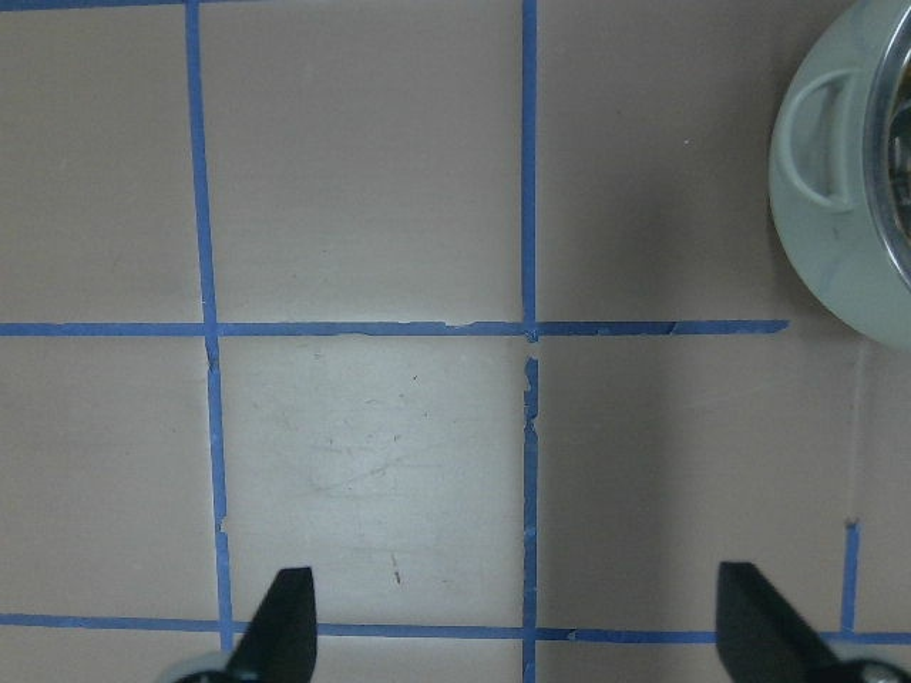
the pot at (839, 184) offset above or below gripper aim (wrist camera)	Up: 11.9 cm.
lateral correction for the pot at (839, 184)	Right.
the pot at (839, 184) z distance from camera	34.3 cm.
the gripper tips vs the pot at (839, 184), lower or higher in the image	Lower.
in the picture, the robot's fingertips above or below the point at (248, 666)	Above.
